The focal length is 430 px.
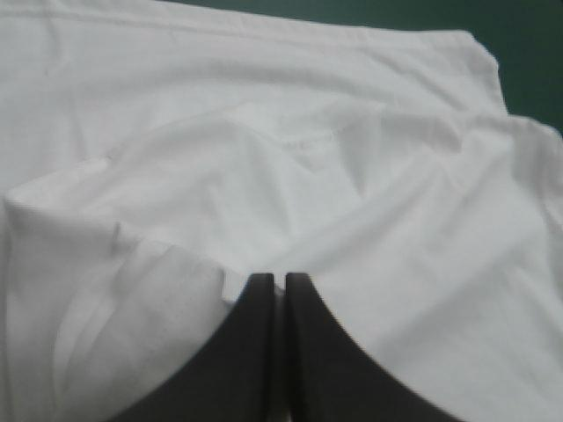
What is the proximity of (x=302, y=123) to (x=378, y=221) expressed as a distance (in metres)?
0.085

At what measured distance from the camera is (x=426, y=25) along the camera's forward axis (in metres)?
0.433

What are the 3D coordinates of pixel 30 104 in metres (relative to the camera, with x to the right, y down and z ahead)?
(-0.127, -0.044, 0.224)

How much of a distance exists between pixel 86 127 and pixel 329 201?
149 mm

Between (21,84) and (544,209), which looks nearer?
(21,84)

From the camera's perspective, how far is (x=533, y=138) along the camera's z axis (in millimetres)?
411

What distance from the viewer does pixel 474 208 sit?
33.9 cm

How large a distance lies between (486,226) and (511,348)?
90 mm

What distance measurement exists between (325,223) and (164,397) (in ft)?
0.702

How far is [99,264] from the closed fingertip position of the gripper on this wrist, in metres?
0.112

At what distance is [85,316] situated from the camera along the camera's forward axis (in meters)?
0.180

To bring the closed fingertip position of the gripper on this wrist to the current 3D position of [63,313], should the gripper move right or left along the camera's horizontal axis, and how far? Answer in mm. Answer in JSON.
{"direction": "left", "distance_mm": 90}

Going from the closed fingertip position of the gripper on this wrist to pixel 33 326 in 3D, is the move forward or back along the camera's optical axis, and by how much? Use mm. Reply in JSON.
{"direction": "forward", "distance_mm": 56}

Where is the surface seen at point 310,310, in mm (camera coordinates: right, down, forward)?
(7, 26, 94)

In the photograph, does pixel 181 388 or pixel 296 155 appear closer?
pixel 181 388

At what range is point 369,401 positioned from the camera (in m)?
0.063

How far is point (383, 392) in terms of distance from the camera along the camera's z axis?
66 mm

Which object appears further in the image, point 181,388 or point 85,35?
point 85,35

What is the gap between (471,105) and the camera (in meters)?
0.405

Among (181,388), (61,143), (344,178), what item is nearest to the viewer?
(181,388)

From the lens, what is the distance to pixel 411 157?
337 mm

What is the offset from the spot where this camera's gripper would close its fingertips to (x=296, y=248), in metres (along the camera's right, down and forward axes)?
(0.009, 0.003, 0.132)

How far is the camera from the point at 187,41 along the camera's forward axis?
0.292 metres

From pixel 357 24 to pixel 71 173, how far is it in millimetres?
280

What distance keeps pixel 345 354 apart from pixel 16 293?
0.159 m

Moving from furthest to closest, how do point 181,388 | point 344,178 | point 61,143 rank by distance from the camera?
1. point 344,178
2. point 61,143
3. point 181,388

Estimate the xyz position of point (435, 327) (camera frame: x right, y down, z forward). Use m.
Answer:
(0.095, 0.084, 0.267)
